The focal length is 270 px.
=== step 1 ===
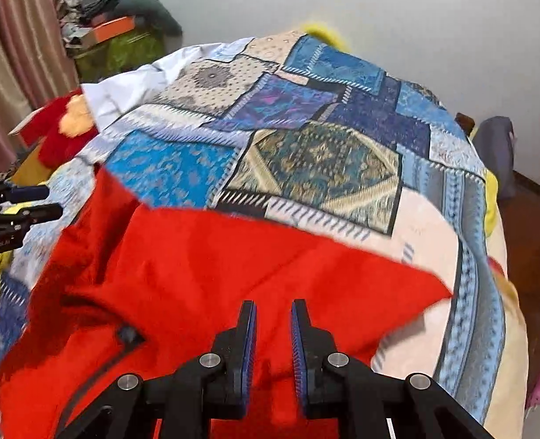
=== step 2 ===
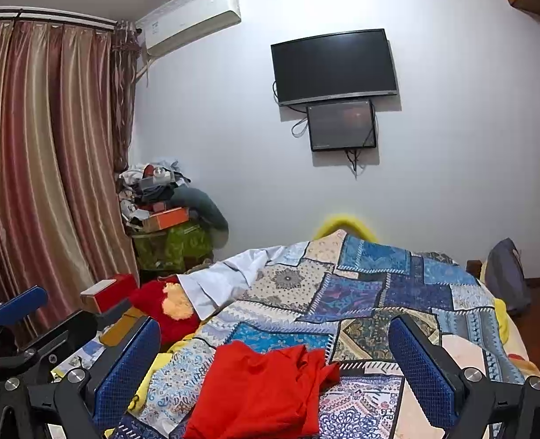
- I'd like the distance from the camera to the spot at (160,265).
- 1782 millimeters.
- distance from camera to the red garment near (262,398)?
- 410 millimeters.
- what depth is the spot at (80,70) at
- 1486 millimeters.
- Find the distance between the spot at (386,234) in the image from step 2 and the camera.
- 1647 millimeters.
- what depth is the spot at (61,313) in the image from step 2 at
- 1294 millimeters.
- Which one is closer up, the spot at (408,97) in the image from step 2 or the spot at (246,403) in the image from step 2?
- The spot at (246,403) in the image from step 2.
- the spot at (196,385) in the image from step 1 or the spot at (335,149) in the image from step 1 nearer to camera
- The spot at (196,385) in the image from step 1.
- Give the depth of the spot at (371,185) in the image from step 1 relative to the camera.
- 353 millimeters.
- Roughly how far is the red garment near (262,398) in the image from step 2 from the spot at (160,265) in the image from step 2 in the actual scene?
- 1566 millimeters.
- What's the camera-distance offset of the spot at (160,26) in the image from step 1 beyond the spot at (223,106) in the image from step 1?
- 716 millimeters.
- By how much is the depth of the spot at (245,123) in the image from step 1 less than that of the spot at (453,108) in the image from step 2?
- 796 millimeters.
